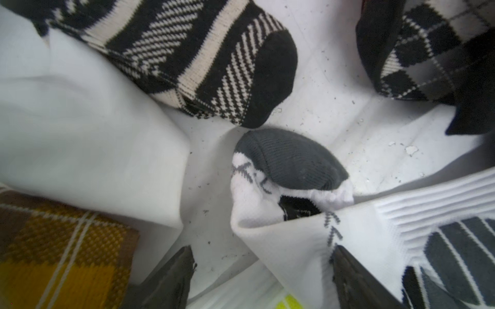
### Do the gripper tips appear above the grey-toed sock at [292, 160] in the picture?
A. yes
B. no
B. no

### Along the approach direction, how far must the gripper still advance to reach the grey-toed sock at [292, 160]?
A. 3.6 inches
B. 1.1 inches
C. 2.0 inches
B. 1.1 inches

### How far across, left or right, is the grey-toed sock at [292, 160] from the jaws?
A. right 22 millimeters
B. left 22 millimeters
A. right 22 millimeters

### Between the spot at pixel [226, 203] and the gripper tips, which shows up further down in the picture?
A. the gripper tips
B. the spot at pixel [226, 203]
A. the gripper tips

